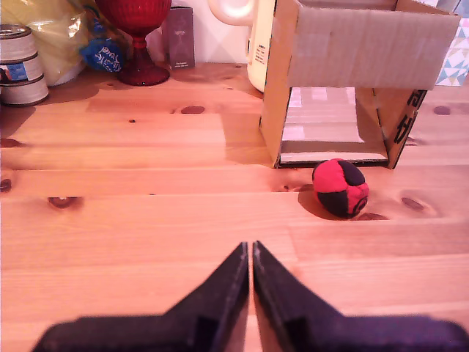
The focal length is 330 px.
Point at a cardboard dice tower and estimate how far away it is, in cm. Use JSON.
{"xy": [351, 72], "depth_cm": 33.0}
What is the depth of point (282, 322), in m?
0.073
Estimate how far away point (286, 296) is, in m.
0.085
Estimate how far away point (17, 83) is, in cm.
47.0
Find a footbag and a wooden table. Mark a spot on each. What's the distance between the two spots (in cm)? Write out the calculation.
Footbag: at (341, 187), depth ≈ 32.0 cm
Wooden table: at (146, 220), depth ≈ 32.0 cm
Difference across the image ≈ 19.0 cm
Depth difference = 32.0 - 32.0 = 0.0 cm
Distance = sqrt(difference across the image^2 + depth difference^2) = sqrt(19.0^2 + 0.0^2) = 19.0 cm
